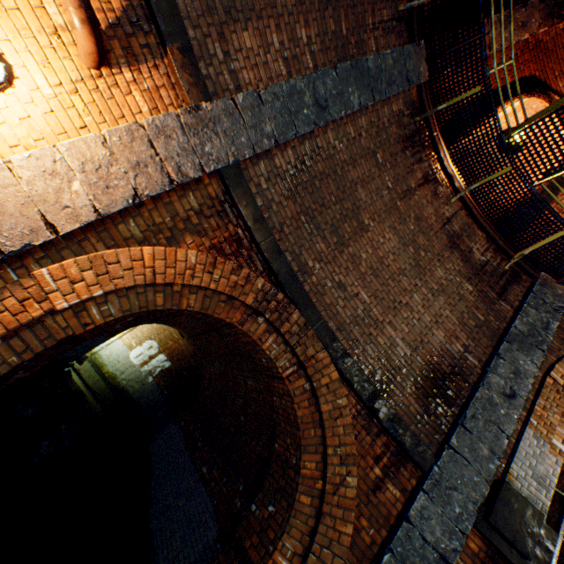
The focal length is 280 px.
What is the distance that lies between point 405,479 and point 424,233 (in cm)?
422

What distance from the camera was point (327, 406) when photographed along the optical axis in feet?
12.2

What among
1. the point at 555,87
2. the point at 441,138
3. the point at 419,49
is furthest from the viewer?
the point at 555,87

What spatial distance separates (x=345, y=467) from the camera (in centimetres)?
352

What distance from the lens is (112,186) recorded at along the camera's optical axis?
8.83 ft

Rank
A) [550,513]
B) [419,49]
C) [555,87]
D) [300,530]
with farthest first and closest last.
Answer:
[550,513] → [555,87] → [419,49] → [300,530]

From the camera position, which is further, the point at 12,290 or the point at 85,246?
the point at 85,246

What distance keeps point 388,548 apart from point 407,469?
92 centimetres

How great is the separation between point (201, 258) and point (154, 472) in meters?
9.03

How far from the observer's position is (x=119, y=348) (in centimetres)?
1592

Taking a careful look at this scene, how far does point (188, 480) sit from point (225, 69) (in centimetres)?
868

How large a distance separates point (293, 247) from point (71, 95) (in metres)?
2.85

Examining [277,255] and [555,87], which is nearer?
[277,255]

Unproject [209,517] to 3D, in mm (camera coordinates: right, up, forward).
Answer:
(-1401, -4542, 5434)

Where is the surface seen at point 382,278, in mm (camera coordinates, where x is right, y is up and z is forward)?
(1740, 53, 4863)

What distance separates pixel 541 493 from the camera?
396 cm

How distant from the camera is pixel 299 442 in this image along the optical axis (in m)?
3.66

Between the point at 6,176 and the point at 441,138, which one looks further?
the point at 441,138

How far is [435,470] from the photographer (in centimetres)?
372

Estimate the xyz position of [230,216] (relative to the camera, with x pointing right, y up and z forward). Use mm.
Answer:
(-662, 843, 3619)

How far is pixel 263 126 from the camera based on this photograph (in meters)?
3.58

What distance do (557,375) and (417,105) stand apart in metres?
5.72

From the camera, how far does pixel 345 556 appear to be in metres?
3.13
